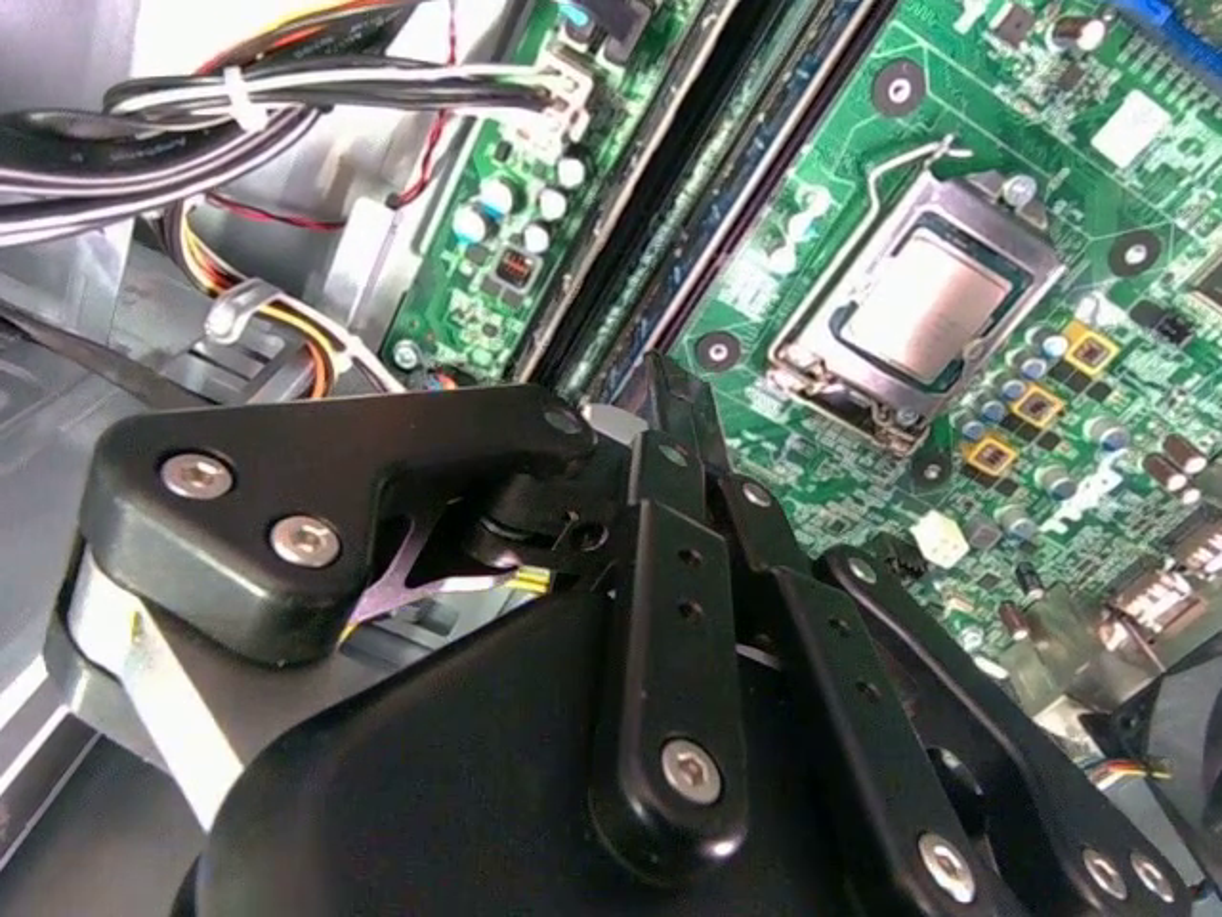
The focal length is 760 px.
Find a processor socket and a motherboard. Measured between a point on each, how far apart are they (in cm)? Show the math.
Processor socket: at (927, 291), depth ≈ 19.0 cm
Motherboard: at (951, 339), depth ≈ 19.5 cm
Difference across the image ≈ 1.4 cm
Depth difference = 19.5 - 19.0 = 0.5 cm
Straight-line distance = √(difference across the image² + depth difference²) = √(1.4² + 0.5²) = 1.5 cm
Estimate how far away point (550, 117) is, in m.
0.15
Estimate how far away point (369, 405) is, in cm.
9.8
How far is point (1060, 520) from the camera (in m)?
0.23
